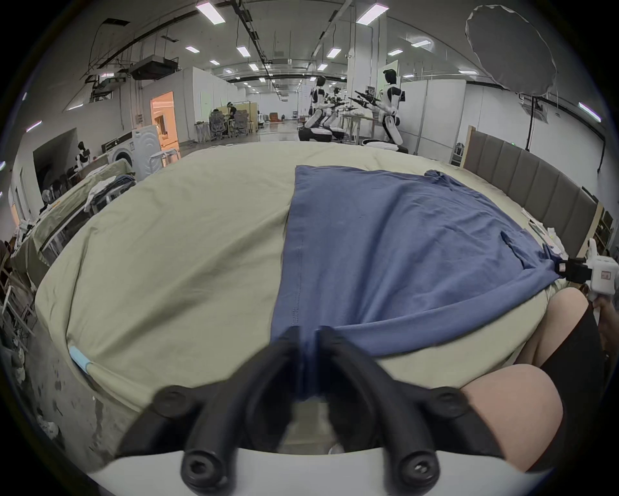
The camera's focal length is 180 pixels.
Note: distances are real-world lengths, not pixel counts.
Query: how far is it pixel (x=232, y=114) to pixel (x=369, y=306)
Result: 730.1 cm
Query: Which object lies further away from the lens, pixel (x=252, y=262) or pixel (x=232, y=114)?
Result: Pixel (x=232, y=114)
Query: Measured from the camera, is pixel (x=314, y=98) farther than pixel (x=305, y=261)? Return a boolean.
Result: True
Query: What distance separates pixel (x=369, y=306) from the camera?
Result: 14.8 cm
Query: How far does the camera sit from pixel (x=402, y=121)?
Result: 314.6 cm
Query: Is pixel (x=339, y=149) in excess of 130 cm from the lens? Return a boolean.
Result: False
